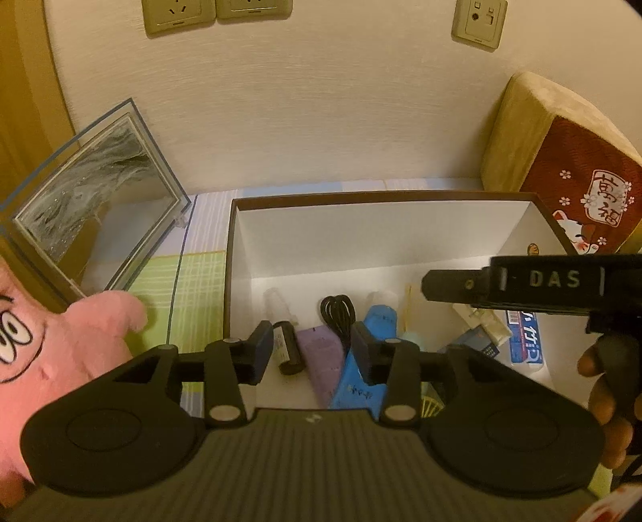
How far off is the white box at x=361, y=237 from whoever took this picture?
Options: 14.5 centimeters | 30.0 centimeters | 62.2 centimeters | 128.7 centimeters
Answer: 30.0 centimeters
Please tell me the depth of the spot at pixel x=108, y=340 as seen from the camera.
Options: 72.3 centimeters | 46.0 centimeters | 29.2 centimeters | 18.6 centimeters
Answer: 18.6 centimeters
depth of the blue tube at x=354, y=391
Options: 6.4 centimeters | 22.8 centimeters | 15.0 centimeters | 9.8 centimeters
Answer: 22.8 centimeters
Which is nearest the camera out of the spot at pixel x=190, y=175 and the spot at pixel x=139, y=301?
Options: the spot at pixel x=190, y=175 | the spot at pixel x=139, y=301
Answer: the spot at pixel x=139, y=301
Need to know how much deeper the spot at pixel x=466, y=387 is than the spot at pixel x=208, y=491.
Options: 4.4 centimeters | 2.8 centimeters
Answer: 2.8 centimeters
